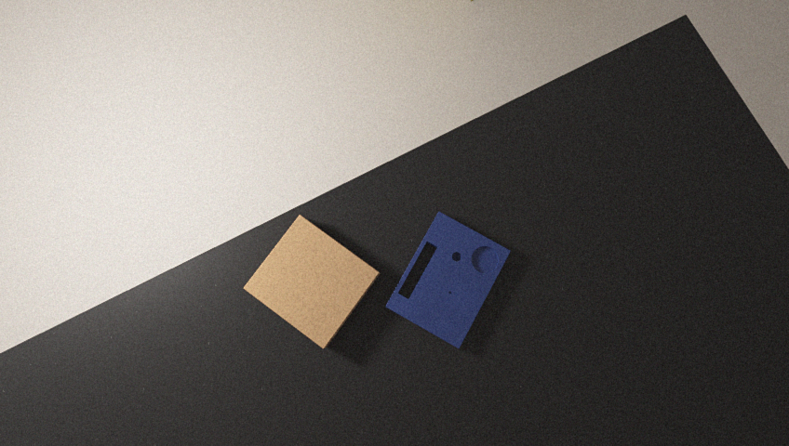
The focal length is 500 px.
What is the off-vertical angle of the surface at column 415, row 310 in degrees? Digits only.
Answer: 90
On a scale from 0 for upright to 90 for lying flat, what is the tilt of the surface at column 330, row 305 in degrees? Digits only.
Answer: 90
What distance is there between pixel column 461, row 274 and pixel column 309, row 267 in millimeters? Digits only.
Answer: 254
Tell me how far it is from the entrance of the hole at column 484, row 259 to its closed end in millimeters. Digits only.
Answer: 6
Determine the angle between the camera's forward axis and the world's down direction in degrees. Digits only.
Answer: 9
